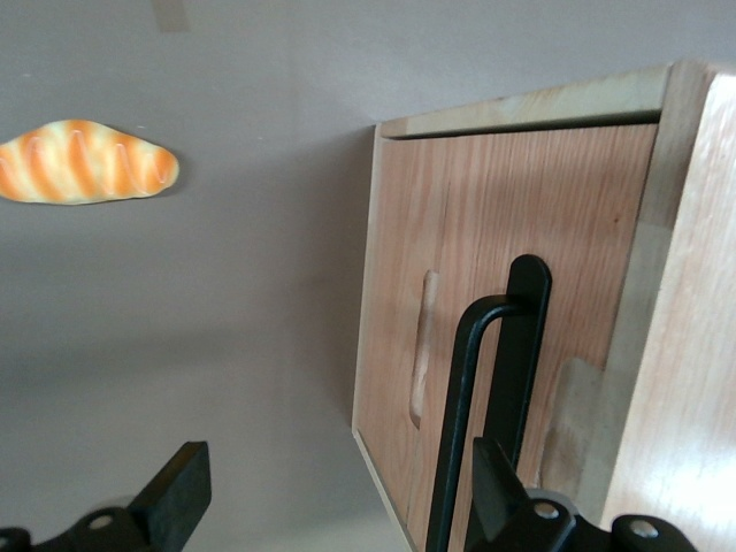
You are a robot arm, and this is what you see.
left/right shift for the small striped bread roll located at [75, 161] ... 0.208 m to the left
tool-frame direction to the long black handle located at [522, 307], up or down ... up
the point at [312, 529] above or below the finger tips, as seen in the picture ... below
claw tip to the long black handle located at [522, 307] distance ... 0.102 m
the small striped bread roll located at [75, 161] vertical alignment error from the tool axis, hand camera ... 0.113 m up
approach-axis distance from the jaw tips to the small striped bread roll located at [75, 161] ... 0.190 m
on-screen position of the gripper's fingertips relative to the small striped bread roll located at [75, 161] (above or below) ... below
